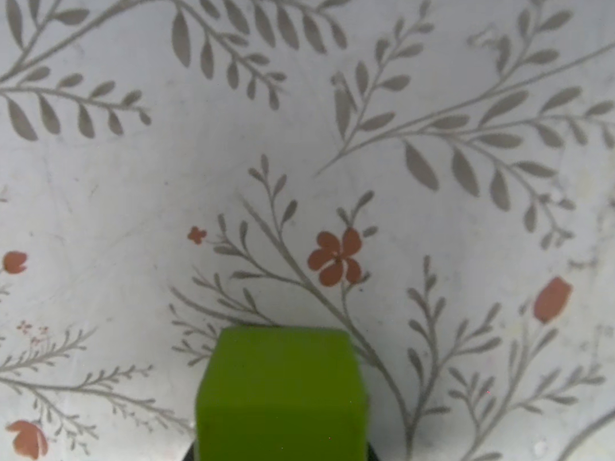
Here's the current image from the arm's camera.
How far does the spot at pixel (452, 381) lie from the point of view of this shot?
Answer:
9.3 centimeters
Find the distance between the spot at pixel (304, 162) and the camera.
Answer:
8.6 centimeters
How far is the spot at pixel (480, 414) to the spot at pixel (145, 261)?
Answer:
8.7 centimeters
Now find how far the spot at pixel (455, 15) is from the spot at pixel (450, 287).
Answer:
5.3 centimeters
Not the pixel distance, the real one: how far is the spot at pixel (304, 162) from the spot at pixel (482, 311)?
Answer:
5.1 centimeters
